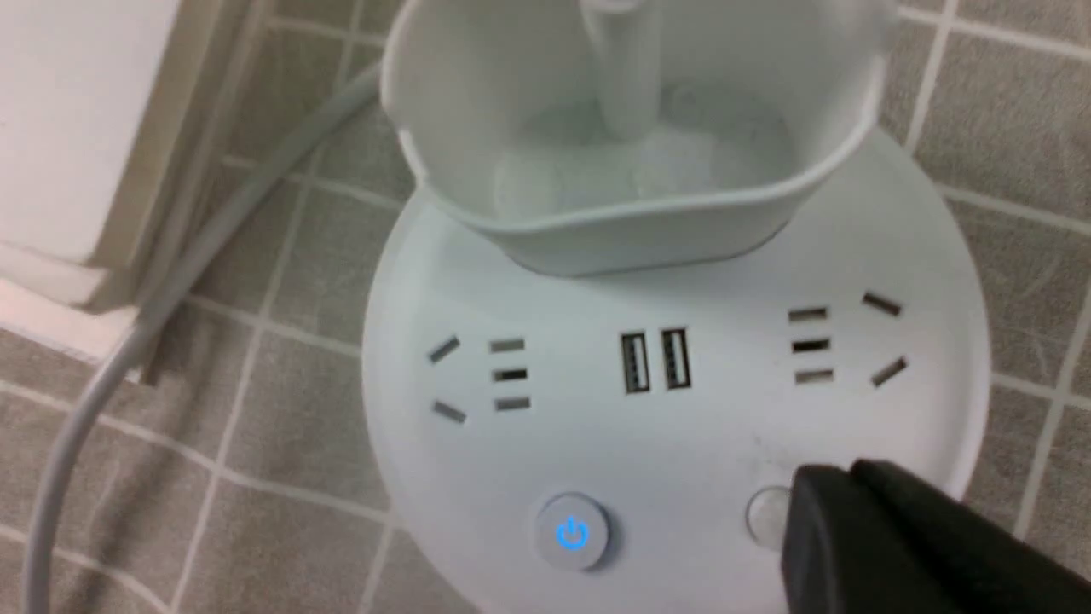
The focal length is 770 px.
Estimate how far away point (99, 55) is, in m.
0.175
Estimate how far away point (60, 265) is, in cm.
18.2
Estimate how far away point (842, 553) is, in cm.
8.1
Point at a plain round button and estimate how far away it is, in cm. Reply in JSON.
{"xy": [569, 530], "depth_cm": 16.1}
